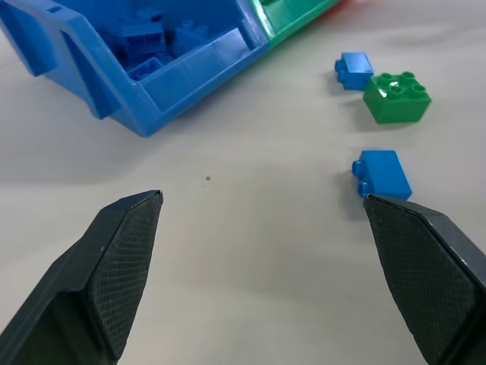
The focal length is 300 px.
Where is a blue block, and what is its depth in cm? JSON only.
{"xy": [378, 170], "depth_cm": 16.8}
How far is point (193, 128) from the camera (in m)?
0.22
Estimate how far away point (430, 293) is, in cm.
6.8
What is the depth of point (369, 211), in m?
0.10
